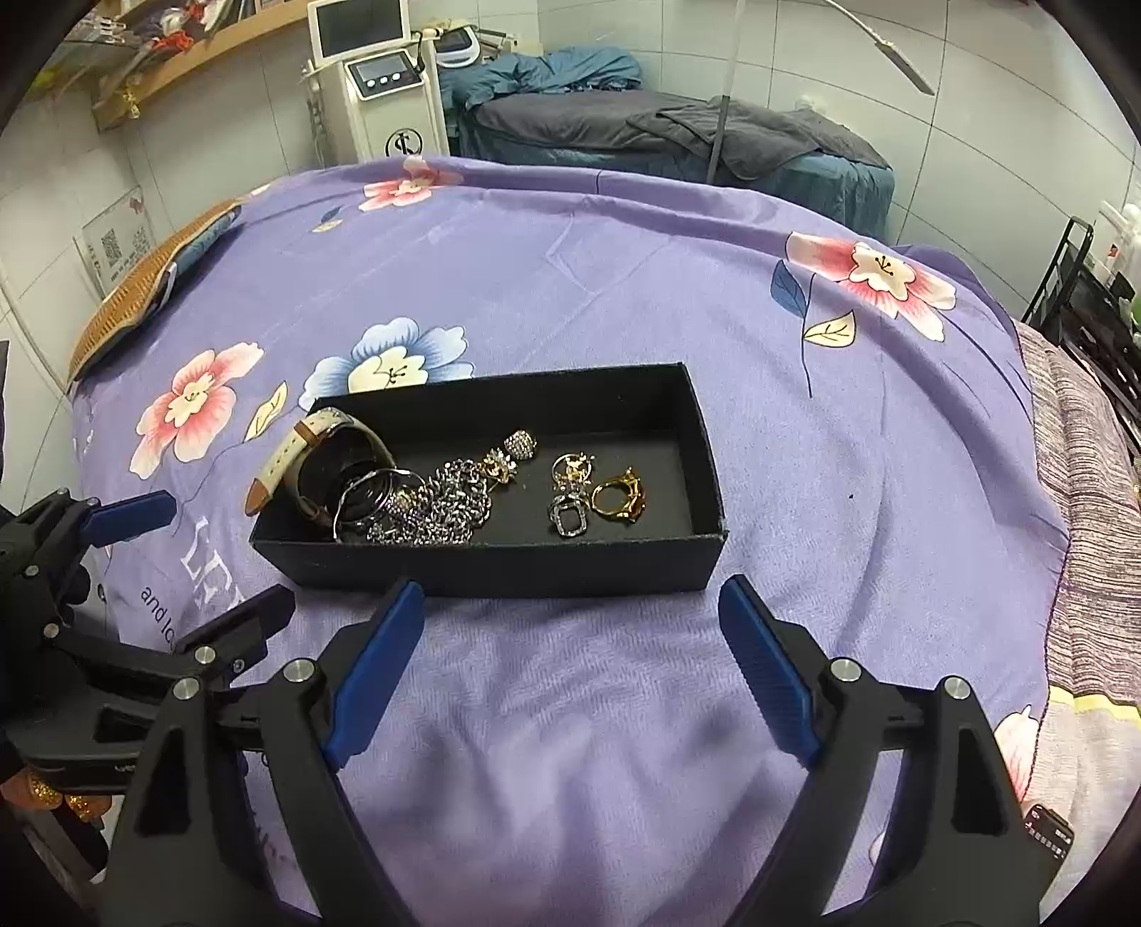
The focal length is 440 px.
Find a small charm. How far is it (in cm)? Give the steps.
Position in the image: (632, 510)
Edges: (597, 514), (642, 488)
Apparent span = √((642 − 597)² + (514 − 488)²) = 52 px
Real span ≈ 2.3 cm
Distance from the camera = focal length × real span ÷ apparent span = 440 × 2.3 ÷ 52 = 19.5 cm
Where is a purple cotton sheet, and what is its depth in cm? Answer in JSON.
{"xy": [560, 761], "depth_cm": 12.9}
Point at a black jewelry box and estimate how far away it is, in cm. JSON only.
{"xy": [632, 416], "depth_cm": 21.9}
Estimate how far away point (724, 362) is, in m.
0.25
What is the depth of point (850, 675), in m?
0.06
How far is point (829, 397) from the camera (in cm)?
22.1
